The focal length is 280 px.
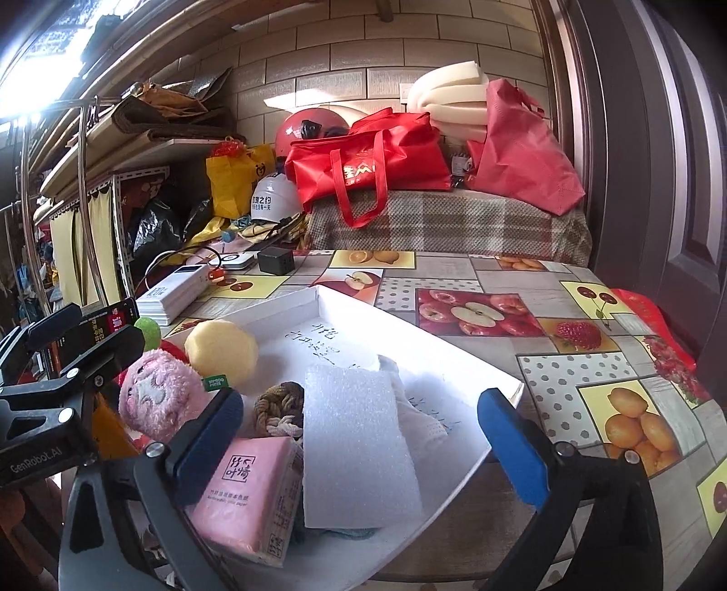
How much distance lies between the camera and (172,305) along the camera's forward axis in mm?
342

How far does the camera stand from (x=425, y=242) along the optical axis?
25.81 inches

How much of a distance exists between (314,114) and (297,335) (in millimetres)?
724

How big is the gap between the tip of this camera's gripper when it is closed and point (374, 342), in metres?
0.137

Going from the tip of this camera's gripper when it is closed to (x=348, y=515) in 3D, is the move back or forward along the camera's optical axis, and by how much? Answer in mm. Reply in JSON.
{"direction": "back", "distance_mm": 31}

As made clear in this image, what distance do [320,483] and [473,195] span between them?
66.9 cm

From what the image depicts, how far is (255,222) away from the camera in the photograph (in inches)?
32.10

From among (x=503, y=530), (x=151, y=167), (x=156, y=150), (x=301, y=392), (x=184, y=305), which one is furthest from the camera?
(x=151, y=167)

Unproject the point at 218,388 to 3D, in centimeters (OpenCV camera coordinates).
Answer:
(-9.2, 5.2, 16.1)

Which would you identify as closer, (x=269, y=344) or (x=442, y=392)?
(x=442, y=392)

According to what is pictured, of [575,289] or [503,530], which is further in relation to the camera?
[575,289]

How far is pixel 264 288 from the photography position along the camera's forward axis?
0.435 metres

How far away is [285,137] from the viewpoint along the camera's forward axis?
28.35 inches

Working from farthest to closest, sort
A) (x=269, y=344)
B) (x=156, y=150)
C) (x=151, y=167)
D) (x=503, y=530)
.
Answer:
1. (x=151, y=167)
2. (x=156, y=150)
3. (x=269, y=344)
4. (x=503, y=530)

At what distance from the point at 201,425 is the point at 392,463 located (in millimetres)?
86

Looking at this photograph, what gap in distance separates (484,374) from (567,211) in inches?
21.87

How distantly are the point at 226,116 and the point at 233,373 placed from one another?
1.128 meters

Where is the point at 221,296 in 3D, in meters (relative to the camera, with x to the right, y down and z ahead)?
(-0.226, -0.020, 0.416)

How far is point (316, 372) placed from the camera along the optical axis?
0.153 m

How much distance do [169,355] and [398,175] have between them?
1.921 feet

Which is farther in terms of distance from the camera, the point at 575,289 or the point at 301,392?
the point at 575,289

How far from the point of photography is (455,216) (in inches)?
23.91

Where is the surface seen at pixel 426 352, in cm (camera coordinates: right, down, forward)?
(5.4, 3.5, 22.0)

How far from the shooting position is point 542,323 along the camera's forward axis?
0.305 metres

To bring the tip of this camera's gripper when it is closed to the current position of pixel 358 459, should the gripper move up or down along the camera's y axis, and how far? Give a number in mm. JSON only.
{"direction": "down", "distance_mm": 33}

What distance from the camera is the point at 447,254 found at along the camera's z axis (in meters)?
0.527

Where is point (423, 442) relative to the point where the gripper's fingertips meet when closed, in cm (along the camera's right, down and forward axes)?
(3.5, 4.0, 1.5)
